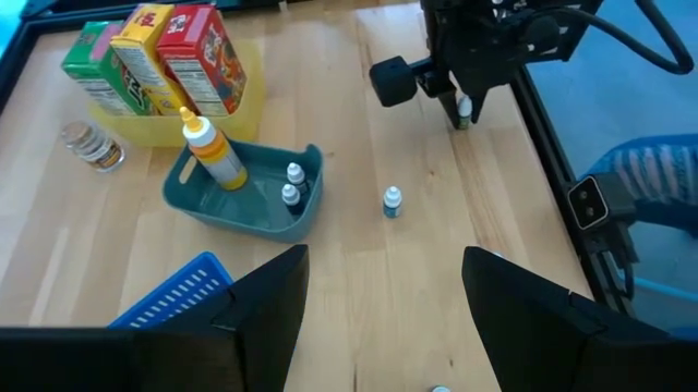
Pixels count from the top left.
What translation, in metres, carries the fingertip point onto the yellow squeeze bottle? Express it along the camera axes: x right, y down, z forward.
-0.150, -0.072, 0.236

